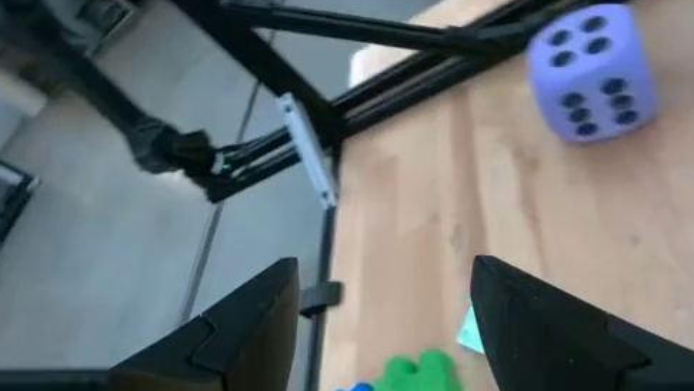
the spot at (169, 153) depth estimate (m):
0.67
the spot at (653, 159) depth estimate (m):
0.35
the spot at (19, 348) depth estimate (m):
3.38
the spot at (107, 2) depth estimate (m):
5.94
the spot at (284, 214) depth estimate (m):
2.15
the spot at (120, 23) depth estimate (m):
6.16
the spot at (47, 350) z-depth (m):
3.05
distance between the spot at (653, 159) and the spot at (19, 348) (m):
4.22
